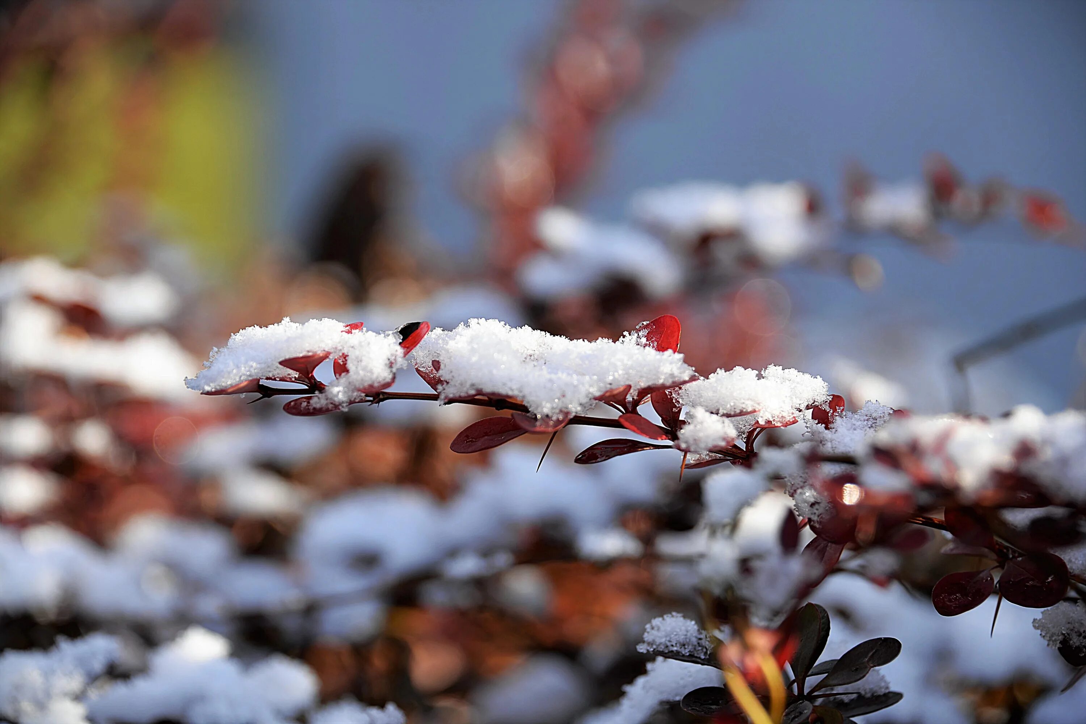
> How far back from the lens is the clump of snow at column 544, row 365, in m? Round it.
That's 0.20 metres.
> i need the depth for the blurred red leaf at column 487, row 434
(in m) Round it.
0.20 metres from the camera.
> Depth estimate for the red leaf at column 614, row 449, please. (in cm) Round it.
The red leaf at column 614, row 449 sits about 20 centimetres away.
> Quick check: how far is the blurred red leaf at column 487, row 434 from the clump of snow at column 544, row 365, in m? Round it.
Straight line: 0.02 metres.
